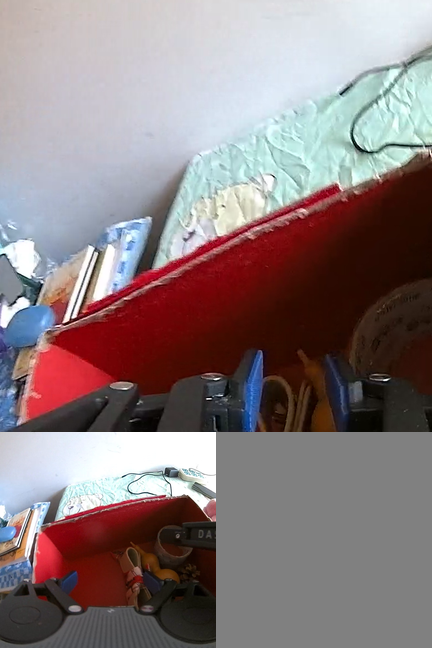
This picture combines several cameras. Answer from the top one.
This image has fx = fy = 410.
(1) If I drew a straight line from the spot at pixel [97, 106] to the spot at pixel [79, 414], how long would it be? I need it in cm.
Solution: 54.8 centimeters.
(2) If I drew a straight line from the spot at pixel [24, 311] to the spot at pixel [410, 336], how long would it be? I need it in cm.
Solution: 48.6 centimeters.
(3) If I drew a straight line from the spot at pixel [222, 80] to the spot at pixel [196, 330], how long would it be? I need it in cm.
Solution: 37.5 centimeters.
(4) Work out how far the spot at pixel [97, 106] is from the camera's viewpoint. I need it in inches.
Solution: 22.2 inches.
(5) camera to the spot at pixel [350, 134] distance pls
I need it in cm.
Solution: 40.6 centimeters.
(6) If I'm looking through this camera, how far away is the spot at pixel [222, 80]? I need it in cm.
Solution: 51.8 centimeters.
